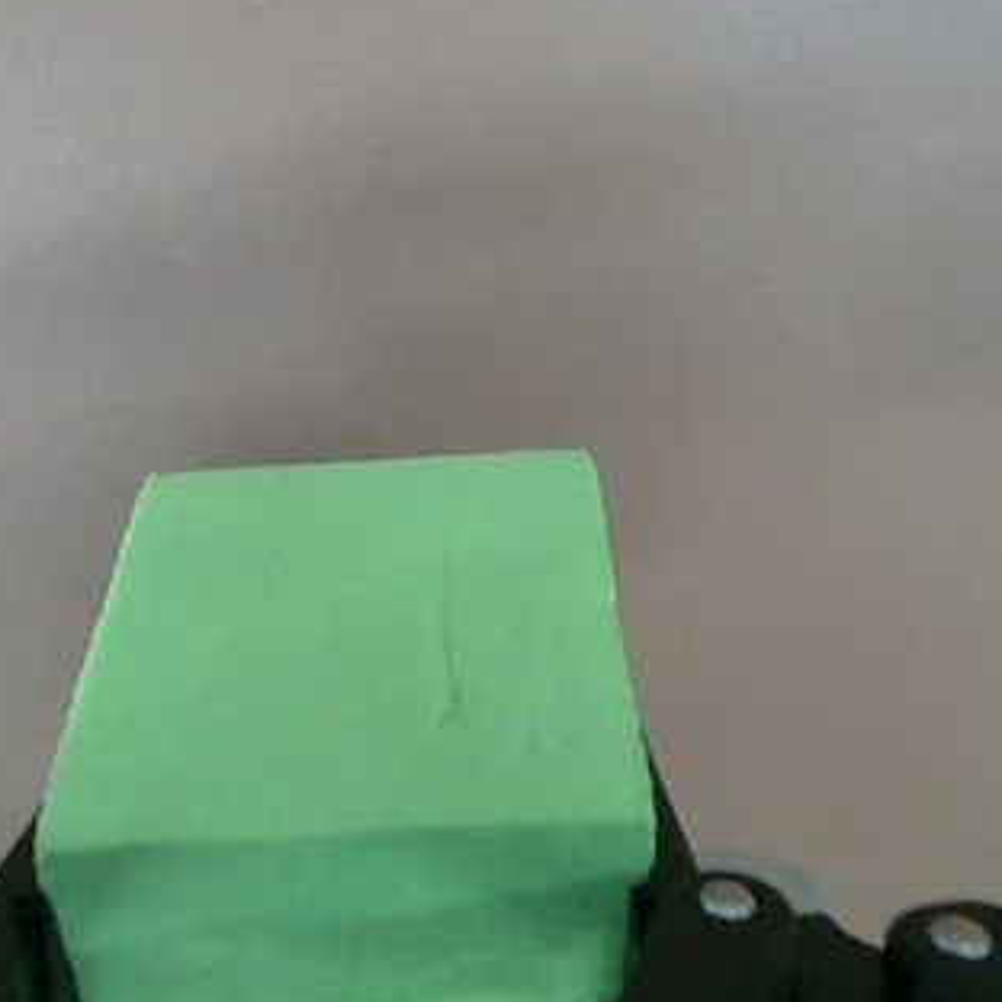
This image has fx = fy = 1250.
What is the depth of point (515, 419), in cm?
35.7
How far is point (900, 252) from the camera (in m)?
0.326
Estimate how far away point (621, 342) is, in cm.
34.6
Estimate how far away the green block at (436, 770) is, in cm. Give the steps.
True size ≈ 5.8 cm
Edges: (56, 770), (647, 770)
Size in the image = 647 - 56 = 591 px
Depth = focal length × true size / size in the image = 1250 × 5.8 / 591 = 12.3 cm
